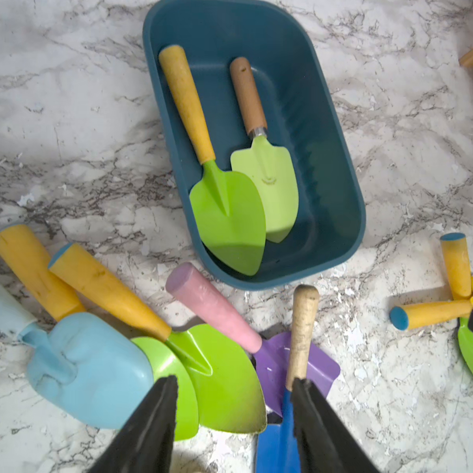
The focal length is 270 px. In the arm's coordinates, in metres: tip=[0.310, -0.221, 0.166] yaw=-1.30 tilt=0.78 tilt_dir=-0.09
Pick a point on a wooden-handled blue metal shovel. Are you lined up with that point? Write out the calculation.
Wooden-handled blue metal shovel: pixel (278, 459)
Where the gripper would land, going straight down: (177, 346)
Error right in the picture ≈ 0.096 m
Error up in the picture ≈ -0.093 m
Picture right, in the arm's axes = (cos(yaw), sin(yaw)) = (cos(-1.30), sin(-1.30)) = (0.267, -0.964)
Picture up, in the arm's axes = (-sin(yaw), cos(yaw)) = (0.964, 0.267)
Move = error right × picture right + error up × picture up = 0.096 × (0.267, -0.964) + (-0.093) × (0.964, 0.267) = (-0.064, -0.117) m
Target = tip + move = (0.310, -0.221) + (-0.064, -0.117) = (0.246, -0.338) m
Distance to move = √((-0.064)² + (-0.117)²) = 0.133 m
Lined up (within 0.02 m)? 0.133 ≥ 0.02, so no
